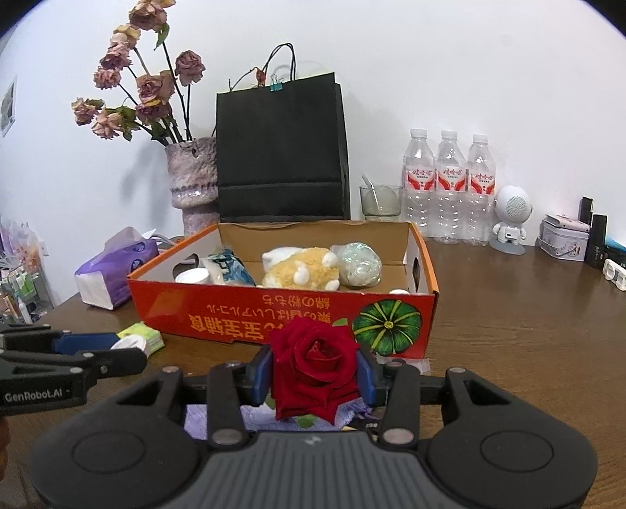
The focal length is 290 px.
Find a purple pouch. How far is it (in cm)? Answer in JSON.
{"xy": [101, 278], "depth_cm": 34.2}
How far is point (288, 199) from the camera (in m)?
0.523
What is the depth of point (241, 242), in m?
0.487
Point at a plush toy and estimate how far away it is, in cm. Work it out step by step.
Pixel: (312, 267)
Edge pixels: (269, 267), (338, 269)
Span in pixels = √((338 - 269)² + (269 - 267)²) = 69 px
Physical span ≈ 8.4 cm
Depth = focal length · physical span / span in pixels = 290 · 8.4 / 69 = 35.3 cm
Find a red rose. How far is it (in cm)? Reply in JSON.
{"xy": [313, 354], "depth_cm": 12.6}
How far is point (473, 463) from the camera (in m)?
0.042
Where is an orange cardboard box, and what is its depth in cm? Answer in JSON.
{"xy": [394, 324], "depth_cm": 23.4}
